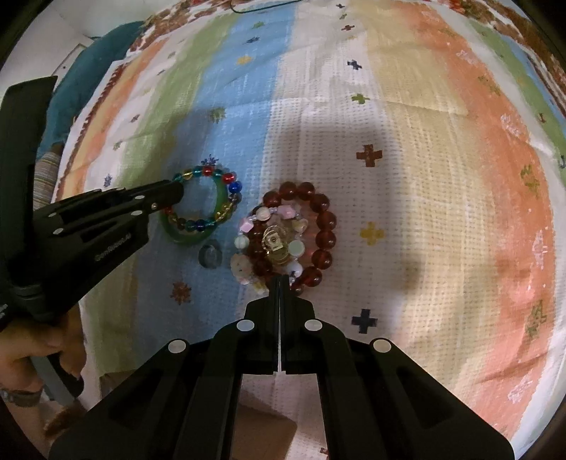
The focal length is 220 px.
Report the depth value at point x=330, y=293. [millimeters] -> Roughly 135mm.
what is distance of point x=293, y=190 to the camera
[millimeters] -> Roughly 153mm.
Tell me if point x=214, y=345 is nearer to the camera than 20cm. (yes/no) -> Yes.
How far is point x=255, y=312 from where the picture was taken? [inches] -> Roughly 3.5in.
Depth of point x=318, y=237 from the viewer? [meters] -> Roughly 0.143m.
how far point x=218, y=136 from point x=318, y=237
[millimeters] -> Roughly 139mm.
